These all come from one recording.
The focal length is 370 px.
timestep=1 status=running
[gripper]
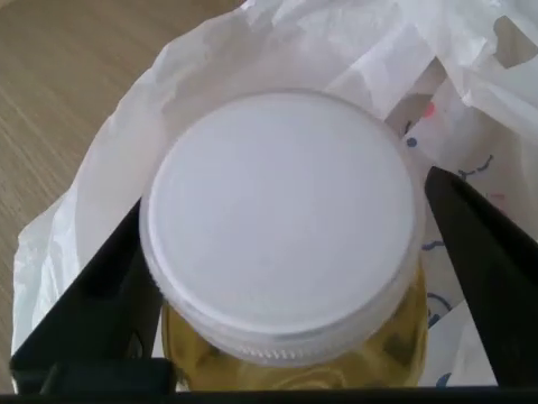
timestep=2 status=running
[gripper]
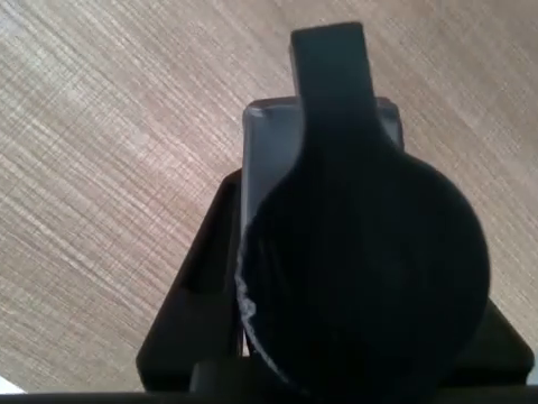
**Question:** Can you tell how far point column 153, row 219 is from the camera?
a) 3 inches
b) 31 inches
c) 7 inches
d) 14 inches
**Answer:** c

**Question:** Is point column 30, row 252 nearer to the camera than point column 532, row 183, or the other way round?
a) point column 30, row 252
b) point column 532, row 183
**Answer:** a

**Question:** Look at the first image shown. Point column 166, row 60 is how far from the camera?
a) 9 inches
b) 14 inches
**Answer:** a

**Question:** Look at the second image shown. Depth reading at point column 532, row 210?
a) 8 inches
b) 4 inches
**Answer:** a

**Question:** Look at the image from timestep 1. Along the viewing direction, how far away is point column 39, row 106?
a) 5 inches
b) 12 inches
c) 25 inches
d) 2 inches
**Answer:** b

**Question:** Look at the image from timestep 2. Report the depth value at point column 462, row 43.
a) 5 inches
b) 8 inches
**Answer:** b

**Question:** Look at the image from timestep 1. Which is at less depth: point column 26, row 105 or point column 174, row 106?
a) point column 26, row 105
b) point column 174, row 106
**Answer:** b

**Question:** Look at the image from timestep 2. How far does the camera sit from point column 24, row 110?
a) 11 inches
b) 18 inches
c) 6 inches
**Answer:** c

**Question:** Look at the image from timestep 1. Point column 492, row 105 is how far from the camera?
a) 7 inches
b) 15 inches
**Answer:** a

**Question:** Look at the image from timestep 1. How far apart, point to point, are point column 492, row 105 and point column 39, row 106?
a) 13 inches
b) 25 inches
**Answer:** a

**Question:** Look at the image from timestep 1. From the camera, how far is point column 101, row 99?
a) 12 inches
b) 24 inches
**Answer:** a

